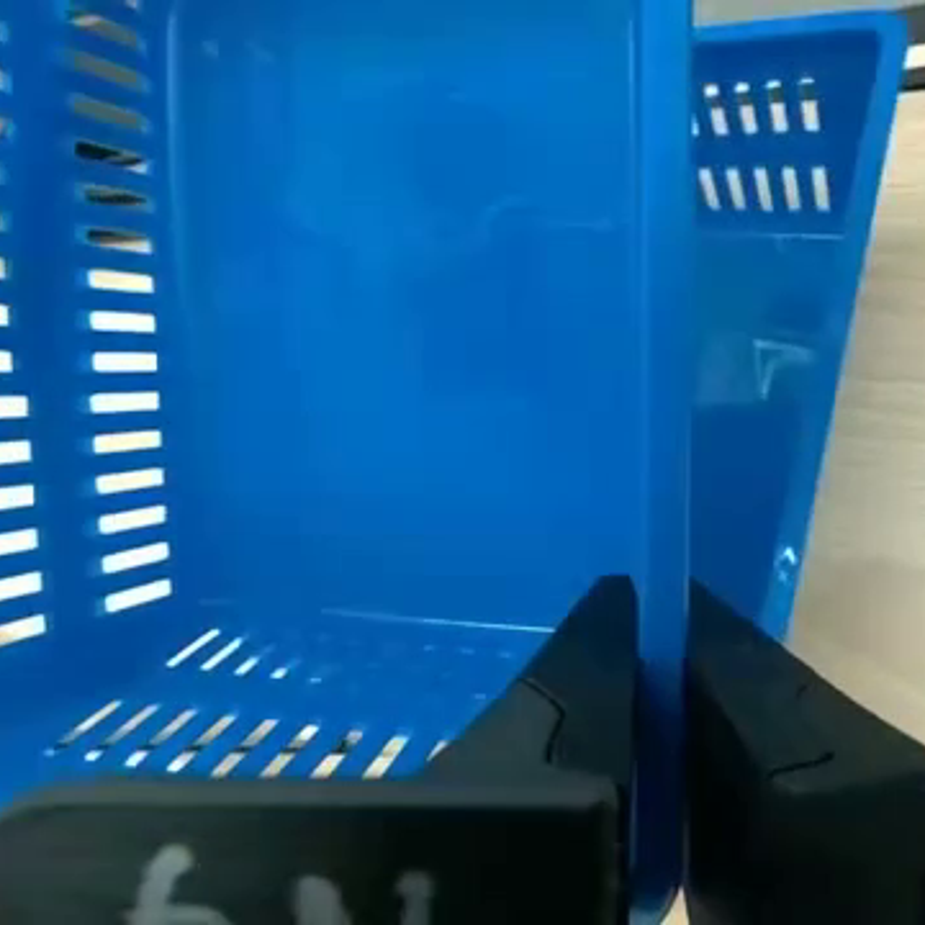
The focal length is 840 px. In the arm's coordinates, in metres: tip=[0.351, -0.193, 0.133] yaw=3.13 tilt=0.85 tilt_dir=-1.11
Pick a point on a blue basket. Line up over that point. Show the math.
Blue basket: at (795, 75)
Spot straight below the gripper: (806, 692)
Offset right in the picture: about 0.024 m
Offset up in the picture: about 0.117 m
Picture right, in the arm's axes = (cos(yaw), sin(yaw)) = (cos(3.13), sin(3.13)) = (-1.000, 0.012)
Picture up, in the arm's axes = (-sin(yaw), cos(yaw)) = (-0.012, -1.000)
Move = offset right * picture right + offset up * picture up = 0.024 * (-1.000, 0.012) + 0.117 * (-0.012, -1.000) = (-0.025, -0.117) m
Target = tip + move = (0.351, -0.193) + (-0.025, -0.117) = (0.326, -0.310) m
Distance to move = sqrt((-0.025)^2 + (-0.117)^2) = 0.120 m
Already lined up (within 0.02 m)? 0.120 >= 0.02, so no
